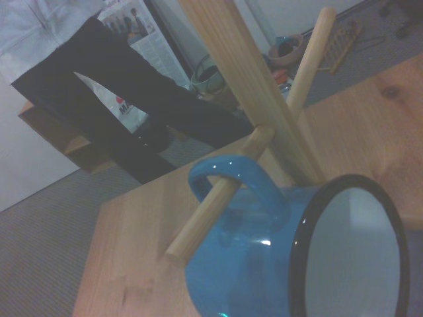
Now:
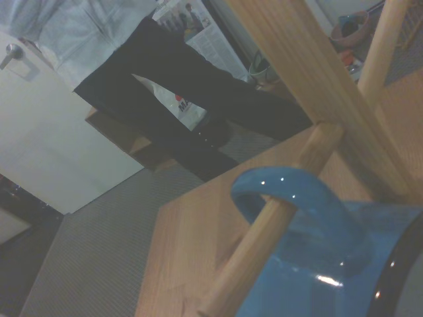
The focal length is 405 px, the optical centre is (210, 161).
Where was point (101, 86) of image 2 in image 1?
[41, 83]
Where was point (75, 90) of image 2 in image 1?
[12, 84]
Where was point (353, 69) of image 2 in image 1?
[286, 87]
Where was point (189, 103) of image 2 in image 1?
[130, 106]
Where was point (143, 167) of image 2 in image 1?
[78, 168]
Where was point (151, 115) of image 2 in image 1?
[91, 115]
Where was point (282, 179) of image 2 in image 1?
[230, 163]
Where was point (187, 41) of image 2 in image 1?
[131, 45]
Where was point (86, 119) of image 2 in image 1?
[19, 115]
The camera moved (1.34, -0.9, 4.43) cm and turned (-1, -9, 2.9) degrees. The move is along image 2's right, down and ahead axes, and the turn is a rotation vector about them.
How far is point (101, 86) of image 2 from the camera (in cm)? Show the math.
In image 1: (41, 83)
Lens distortion: small
Corrected for the turn = (41, 83) rotated by (1, 9, -2.9) degrees = (108, 87)
Shift in x = 108 − 101 = 7 px, too small to triangulate
Depth by eye ≈ 138.0 cm
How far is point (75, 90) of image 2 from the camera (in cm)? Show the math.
In image 1: (12, 84)
Lens distortion: small
Corrected for the turn = (12, 84) rotated by (1, 9, -2.9) degrees = (82, 90)
Shift in x = 82 − 75 = 7 px, too small to triangulate
Depth by eye ≈ 138.5 cm
